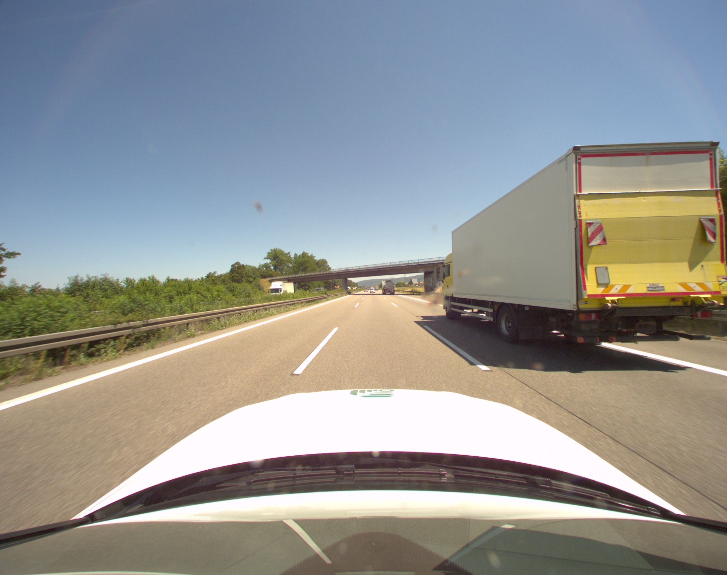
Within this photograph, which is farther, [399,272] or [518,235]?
[399,272]

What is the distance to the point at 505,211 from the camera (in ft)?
23.9

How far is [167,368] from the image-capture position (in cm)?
535

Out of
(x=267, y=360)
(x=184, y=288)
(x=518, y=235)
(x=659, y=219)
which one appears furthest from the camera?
(x=184, y=288)

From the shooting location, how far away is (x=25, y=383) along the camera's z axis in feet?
15.1

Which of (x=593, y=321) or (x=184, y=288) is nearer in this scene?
(x=593, y=321)

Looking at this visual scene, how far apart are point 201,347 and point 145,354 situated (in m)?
1.17

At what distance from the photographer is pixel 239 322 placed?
40.6 ft

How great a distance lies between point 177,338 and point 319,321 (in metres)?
5.57

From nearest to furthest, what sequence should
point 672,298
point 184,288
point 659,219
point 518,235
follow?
point 659,219
point 672,298
point 518,235
point 184,288

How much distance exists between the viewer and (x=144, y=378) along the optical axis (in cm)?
478

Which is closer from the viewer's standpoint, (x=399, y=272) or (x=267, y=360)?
(x=267, y=360)

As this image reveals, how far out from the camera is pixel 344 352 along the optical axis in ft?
21.4

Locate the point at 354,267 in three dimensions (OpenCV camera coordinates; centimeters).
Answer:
(-363, -477, 7124)

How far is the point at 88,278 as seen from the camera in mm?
32499

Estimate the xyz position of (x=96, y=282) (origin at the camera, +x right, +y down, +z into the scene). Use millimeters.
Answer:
(-33645, -480, 33576)

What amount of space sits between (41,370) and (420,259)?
55.6m

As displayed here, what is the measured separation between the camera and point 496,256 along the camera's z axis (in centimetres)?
785

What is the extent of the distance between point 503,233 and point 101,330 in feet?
33.9

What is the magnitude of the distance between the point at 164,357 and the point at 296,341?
3.11 meters

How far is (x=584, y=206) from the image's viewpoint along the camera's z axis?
462 cm

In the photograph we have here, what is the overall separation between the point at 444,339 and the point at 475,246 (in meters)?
3.55

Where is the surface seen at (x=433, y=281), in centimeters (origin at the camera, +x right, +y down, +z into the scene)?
(1383, -90, 5767)
